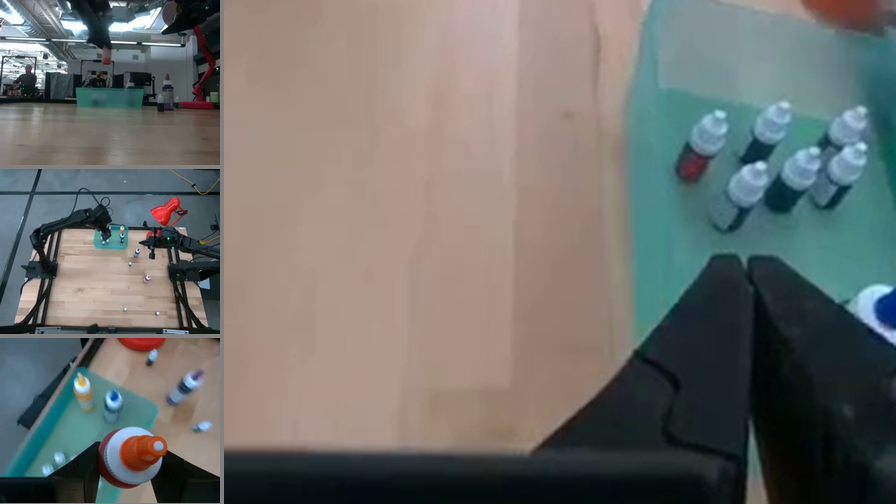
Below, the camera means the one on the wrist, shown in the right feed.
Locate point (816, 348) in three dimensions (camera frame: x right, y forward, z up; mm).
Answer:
(25, 76, -9)

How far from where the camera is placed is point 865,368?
72 mm

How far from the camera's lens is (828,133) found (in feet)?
1.490

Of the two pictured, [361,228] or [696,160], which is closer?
[361,228]

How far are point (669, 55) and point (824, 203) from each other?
0.127 metres

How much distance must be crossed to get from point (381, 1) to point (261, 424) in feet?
0.845

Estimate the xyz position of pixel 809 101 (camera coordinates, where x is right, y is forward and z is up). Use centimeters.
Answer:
(16.2, 49.3, 9.8)

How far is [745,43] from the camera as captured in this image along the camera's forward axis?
45.6cm

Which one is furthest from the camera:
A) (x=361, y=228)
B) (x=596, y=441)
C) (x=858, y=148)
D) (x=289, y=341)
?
(x=858, y=148)

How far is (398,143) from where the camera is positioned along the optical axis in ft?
1.373

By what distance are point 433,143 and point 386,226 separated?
0.190ft

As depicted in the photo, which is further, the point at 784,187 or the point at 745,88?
the point at 745,88

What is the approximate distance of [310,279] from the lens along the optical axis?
0.368m

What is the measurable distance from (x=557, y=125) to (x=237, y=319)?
19.1 centimetres

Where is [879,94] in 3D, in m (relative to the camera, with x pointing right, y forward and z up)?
(0.204, 0.477, 0.100)

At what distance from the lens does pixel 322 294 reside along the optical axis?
0.365 meters

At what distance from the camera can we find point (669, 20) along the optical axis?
43.7cm

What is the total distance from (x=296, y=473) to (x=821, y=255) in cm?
42.8

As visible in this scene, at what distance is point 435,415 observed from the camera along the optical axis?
0.346 m

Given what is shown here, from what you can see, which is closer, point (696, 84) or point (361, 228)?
point (361, 228)

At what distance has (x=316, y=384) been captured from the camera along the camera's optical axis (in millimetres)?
343

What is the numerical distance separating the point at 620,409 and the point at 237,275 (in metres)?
0.328

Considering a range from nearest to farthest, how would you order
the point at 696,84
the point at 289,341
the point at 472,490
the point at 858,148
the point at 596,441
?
the point at 472,490, the point at 596,441, the point at 289,341, the point at 858,148, the point at 696,84
